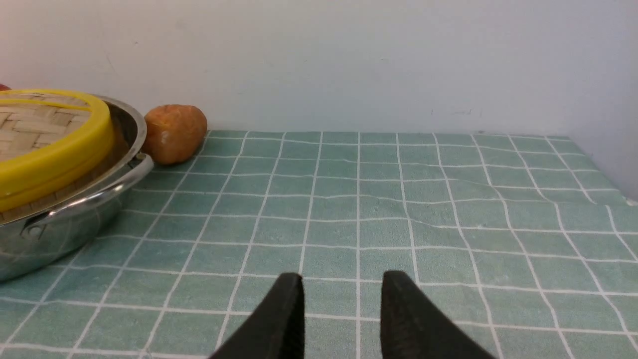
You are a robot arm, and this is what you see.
> What's the range from the camera to the pot @ (75, 219)? No need to be exact. Spell it out.
Thirty-six centimetres
> Please tell me the depth of the point at (346, 148) as seen from the camera. No need to be exact. Spell it out.
Fifty-seven centimetres
> Say the depth of the point at (228, 275). No need to be exact. Spell it out.
Thirty-eight centimetres
> Work out how far the point at (150, 181) is from the camera's viewpoint. No need to be exact. Spell it out.
Fifty-one centimetres
> How far is the point at (487, 151) from me, looking through this camera? No need to be exact. Spell it out.
Fifty-five centimetres
> How far away from the viewer does the point at (249, 56) sit? No need to be exact. Spell it out.
Fifty-five centimetres
> Depth reading at the point at (185, 178)? No need to be exact. Spell it out.
Fifty-one centimetres
> Could you estimate how far the point at (120, 60) is from the camera? No need to be exact. Spell it out.
Fifty-six centimetres
